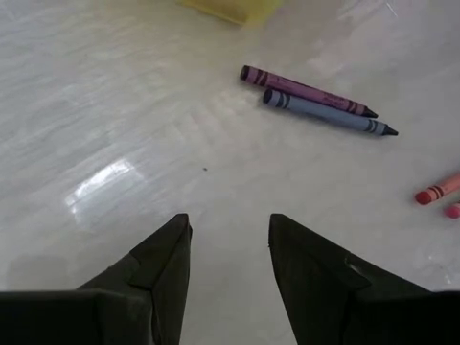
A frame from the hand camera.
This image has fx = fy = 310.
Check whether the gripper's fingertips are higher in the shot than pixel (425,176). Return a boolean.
False
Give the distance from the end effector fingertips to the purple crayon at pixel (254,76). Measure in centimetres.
10.4 cm
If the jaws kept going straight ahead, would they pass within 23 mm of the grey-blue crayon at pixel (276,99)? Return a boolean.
False
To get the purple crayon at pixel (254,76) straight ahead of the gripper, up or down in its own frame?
Up
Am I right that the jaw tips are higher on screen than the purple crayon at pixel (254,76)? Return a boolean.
False
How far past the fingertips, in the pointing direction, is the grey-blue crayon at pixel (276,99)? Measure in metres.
0.084 m
